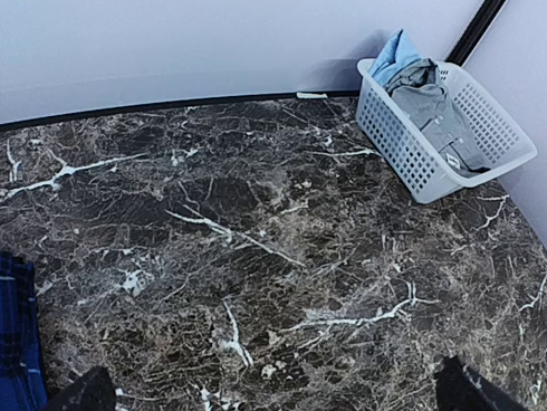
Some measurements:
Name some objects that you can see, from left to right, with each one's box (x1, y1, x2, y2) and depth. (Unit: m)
1. white plastic basket: [357, 59, 537, 203], 0.676 m
2. light blue cloth: [370, 30, 421, 87], 0.576 m
3. gray cloth: [385, 59, 489, 176], 0.598 m

